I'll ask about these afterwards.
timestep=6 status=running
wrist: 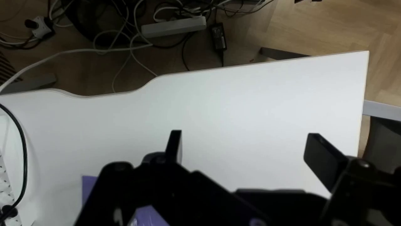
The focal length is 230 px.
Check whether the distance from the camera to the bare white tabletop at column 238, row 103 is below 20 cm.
Nope
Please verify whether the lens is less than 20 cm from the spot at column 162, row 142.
Nope
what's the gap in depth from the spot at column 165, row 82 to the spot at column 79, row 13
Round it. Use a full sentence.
With the spot at column 165, row 82 set to zero depth, the spot at column 79, row 13 sits at 78 cm.
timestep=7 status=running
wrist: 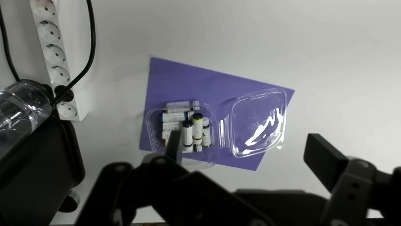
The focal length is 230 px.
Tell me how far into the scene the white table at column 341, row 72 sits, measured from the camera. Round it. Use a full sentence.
The camera is separated from the white table at column 341, row 72 by 50 cm.
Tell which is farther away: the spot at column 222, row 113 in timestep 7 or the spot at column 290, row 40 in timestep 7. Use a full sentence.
Between the spot at column 222, row 113 in timestep 7 and the spot at column 290, row 40 in timestep 7, the more distant from the lens is the spot at column 222, row 113 in timestep 7.
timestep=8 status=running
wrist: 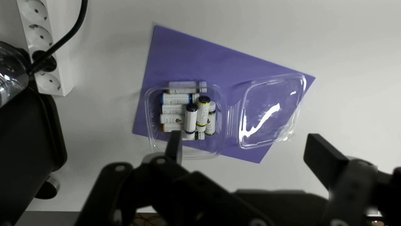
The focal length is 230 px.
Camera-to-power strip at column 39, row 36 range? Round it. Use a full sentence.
The image puts the power strip at column 39, row 36 at a depth of 38 cm.
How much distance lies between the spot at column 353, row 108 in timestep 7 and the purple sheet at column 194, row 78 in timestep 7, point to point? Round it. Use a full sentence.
The distance from the spot at column 353, row 108 in timestep 7 to the purple sheet at column 194, row 78 in timestep 7 is 38 cm.
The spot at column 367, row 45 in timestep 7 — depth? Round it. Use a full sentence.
The scene depth at the spot at column 367, row 45 in timestep 7 is 47 cm.
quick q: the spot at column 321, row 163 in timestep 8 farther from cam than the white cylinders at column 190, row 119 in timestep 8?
Nope
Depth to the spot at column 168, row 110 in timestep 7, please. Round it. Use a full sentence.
Measured from the camera, the spot at column 168, row 110 in timestep 7 is 52 cm away.
